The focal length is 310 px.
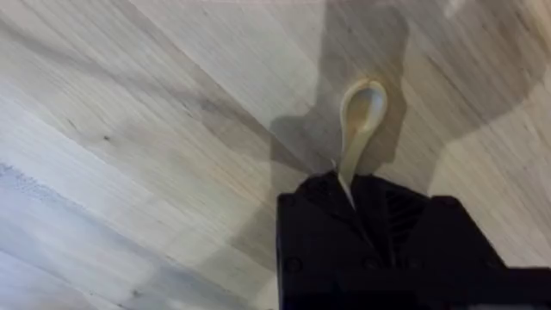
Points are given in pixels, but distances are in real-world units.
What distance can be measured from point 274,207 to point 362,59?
11.3 centimetres

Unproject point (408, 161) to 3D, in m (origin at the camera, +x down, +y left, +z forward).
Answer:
(0.002, -0.086, 0.198)

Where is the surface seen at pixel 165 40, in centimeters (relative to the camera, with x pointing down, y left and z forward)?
(-5.9, 5.3, 15.6)

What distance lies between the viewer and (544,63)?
0.163 meters

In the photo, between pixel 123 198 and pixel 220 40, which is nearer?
pixel 220 40

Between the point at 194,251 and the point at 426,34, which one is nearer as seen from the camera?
the point at 426,34

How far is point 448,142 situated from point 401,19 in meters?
0.083

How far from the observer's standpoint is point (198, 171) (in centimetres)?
20.1

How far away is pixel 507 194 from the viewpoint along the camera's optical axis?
214mm

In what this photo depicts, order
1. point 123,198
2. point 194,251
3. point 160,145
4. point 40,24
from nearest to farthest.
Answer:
point 40,24 < point 160,145 < point 123,198 < point 194,251

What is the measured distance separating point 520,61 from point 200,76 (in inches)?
6.57

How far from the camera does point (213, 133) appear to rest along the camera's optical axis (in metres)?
0.186

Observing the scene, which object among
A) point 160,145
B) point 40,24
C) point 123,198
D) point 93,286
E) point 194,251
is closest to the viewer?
point 40,24

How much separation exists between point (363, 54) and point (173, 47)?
9.6 cm

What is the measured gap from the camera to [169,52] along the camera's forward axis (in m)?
0.159

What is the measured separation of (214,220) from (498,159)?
192mm

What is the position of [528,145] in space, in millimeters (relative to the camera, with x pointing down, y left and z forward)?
(-8, -156, 191)

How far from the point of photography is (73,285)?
0.886 ft

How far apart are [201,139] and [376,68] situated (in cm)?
10.6

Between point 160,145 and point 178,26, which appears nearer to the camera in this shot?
point 178,26

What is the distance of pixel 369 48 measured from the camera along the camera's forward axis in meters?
0.158

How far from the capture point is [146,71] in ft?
0.540

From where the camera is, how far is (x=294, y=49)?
158 mm
